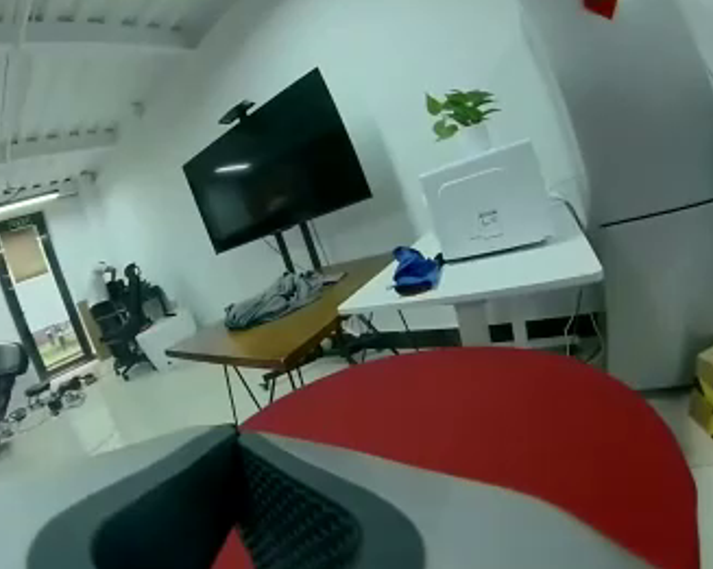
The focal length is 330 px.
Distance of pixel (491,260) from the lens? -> 0.9 m
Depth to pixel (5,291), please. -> 2.9 m
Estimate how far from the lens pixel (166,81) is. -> 2.4 m
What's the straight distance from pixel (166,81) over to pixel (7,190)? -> 3.2 m
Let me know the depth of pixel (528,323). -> 1.8 m
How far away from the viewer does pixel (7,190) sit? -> 2.8 m
